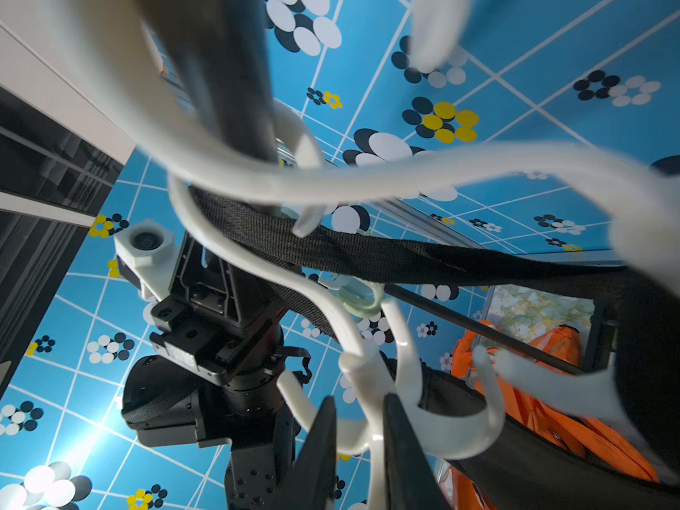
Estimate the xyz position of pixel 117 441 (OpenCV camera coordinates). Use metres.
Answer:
(-0.469, 0.368, 0.631)

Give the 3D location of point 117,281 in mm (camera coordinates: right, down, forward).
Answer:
(-478, 53, 636)

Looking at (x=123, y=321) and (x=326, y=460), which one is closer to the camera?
(x=326, y=460)

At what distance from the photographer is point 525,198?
0.503 m

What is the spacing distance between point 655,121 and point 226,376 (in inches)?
18.71

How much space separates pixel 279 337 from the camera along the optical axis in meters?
0.241

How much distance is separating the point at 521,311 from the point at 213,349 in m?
0.662

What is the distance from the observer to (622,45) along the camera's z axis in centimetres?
24.7

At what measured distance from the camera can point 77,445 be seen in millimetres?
615

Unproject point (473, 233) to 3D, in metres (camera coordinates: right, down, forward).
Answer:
(0.346, -0.052, 0.719)

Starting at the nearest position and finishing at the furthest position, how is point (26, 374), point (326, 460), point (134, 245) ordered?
point (326, 460)
point (134, 245)
point (26, 374)

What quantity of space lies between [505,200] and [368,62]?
35.0 cm

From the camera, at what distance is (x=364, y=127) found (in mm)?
523

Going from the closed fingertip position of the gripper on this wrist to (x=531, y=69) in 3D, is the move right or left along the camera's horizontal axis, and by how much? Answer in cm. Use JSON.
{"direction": "right", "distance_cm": 20.7}

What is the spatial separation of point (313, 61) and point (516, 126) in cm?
31.0

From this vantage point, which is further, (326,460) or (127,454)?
(127,454)

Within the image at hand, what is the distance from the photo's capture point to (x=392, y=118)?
0.472 m

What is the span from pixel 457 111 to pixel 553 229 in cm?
32.9

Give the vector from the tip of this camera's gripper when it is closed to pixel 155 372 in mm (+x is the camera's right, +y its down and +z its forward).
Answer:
(-157, 42, 149)

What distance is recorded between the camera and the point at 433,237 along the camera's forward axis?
0.786 meters

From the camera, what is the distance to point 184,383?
0.796 feet

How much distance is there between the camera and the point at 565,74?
29.2 centimetres

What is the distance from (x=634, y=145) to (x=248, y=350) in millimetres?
472

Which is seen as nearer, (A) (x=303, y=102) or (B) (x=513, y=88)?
(B) (x=513, y=88)

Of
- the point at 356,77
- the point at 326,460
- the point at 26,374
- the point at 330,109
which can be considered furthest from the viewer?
the point at 26,374

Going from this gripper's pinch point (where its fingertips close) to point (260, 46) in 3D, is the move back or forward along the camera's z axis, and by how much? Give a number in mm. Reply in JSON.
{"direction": "back", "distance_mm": 31}

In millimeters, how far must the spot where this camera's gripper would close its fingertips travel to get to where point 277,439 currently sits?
197
